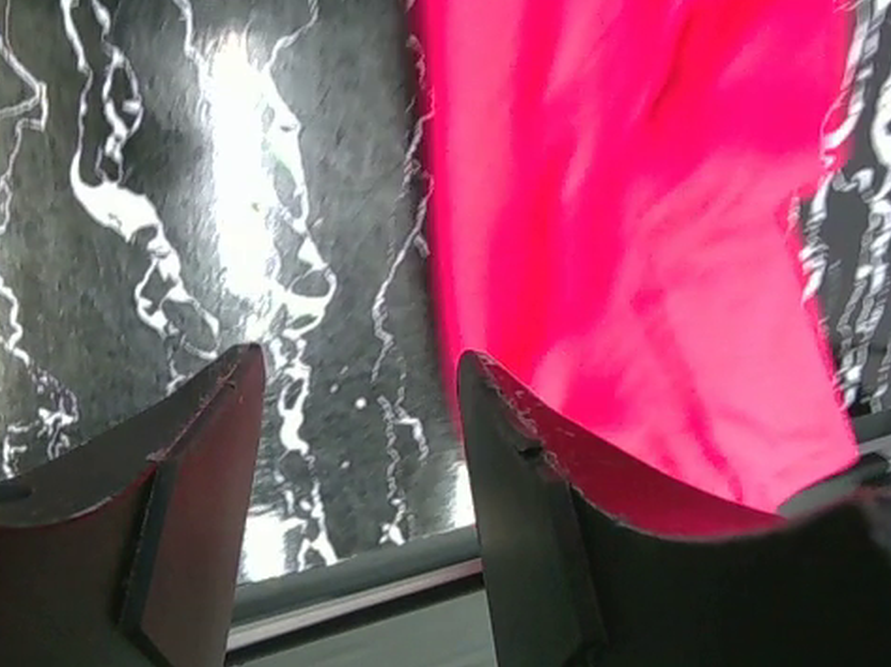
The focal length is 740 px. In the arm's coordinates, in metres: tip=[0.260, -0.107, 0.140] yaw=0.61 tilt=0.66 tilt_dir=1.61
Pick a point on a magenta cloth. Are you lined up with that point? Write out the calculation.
Magenta cloth: at (636, 12)
Going straight down, the gripper lands at: (223, 218)
Error right in the image: about 0.167 m
Error up in the image: about 0.073 m
Image right, in the arm's axes = (cos(yaw), sin(yaw)) = (cos(0.61), sin(0.61)) = (0.820, 0.573)
Image up, in the arm's axes = (-sin(yaw), cos(yaw)) = (-0.573, 0.820)
Move = error right * image right + error up * image up = 0.167 * (0.820, 0.573) + 0.073 * (-0.573, 0.820) = (0.095, 0.156) m
Goal = tip + move = (0.260, -0.107) + (0.095, 0.156) = (0.355, 0.049) m
Distance to move = sqrt(0.095^2 + 0.156^2) = 0.183 m
Lined up (within 0.02 m)? 0.183 >= 0.02, so no
